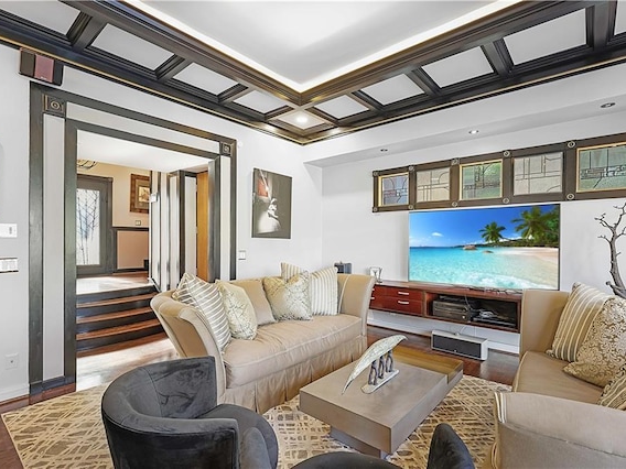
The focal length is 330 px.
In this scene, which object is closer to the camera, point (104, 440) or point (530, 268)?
point (104, 440)

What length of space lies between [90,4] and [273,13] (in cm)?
118

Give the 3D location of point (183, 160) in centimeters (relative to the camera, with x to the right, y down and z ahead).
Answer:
(-185, -106, 475)

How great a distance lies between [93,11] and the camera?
2212mm

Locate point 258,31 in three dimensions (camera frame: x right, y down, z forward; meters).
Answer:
(-0.43, -1.60, 2.59)

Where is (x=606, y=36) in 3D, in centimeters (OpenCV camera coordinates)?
(228, -154, 249)

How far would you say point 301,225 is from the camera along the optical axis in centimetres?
518

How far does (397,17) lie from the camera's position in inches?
95.0

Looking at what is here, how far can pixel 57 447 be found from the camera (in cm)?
201

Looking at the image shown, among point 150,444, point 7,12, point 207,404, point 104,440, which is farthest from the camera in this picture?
point 7,12

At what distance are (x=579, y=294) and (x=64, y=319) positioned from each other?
4.02 metres

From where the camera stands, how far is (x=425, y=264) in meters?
4.23

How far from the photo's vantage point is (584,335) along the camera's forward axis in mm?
1994

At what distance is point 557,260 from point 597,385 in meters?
1.93

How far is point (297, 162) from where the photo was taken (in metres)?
5.03

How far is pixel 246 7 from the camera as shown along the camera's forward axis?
232 cm

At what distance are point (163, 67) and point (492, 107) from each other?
3292 millimetres

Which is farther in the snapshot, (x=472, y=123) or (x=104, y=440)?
(x=472, y=123)

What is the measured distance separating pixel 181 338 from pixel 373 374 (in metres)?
1.36

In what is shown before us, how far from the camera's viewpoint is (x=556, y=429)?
0.90 metres

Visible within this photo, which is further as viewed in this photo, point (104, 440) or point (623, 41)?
point (623, 41)

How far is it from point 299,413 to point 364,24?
2.96 metres

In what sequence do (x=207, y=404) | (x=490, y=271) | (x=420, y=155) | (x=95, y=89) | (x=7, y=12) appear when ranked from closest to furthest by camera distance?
(x=207, y=404), (x=7, y=12), (x=95, y=89), (x=490, y=271), (x=420, y=155)
